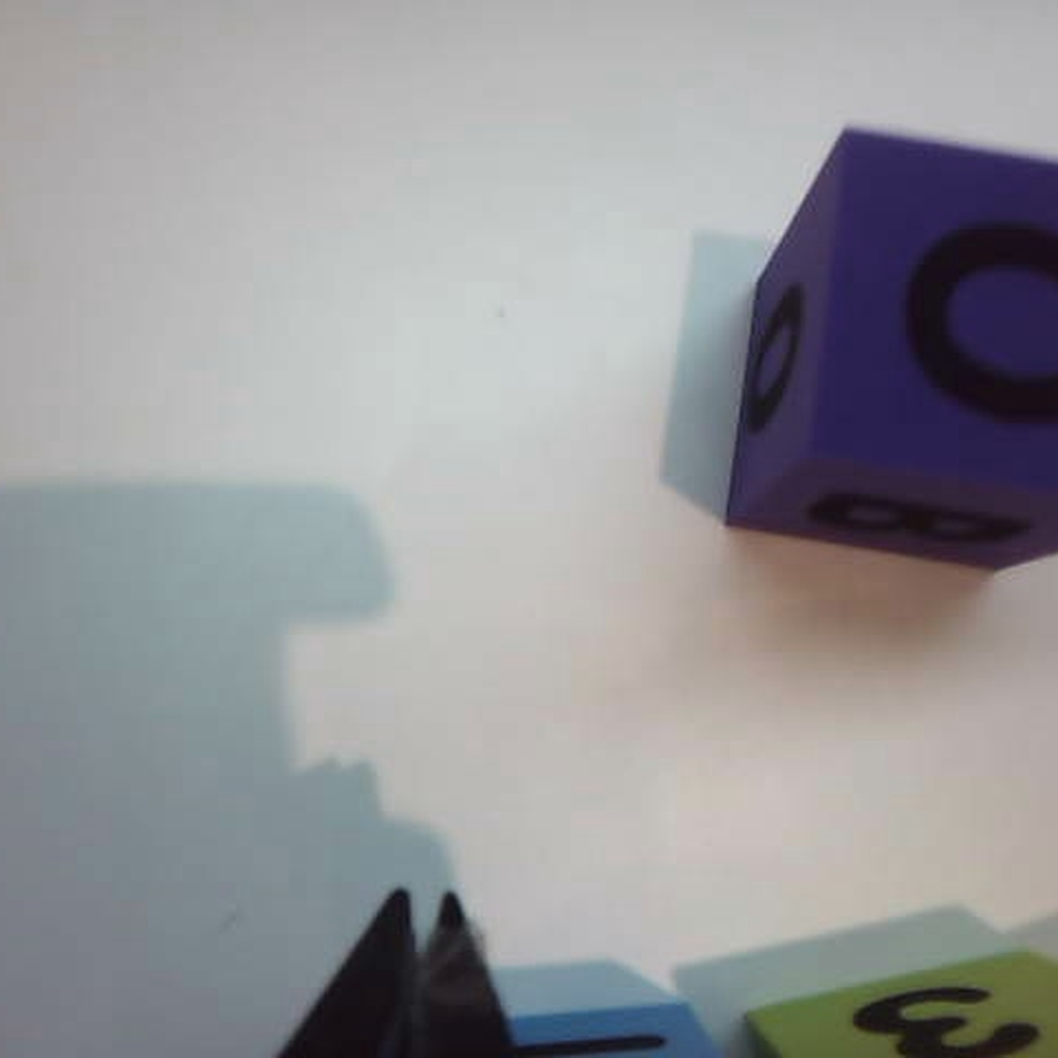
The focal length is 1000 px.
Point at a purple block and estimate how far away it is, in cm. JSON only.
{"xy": [968, 362], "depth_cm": 13.7}
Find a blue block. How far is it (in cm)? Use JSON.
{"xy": [580, 1008], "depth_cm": 16.7}
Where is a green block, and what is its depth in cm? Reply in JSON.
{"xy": [1001, 1003], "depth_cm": 14.4}
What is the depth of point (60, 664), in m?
0.18
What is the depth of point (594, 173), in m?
0.20
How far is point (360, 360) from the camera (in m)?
0.19
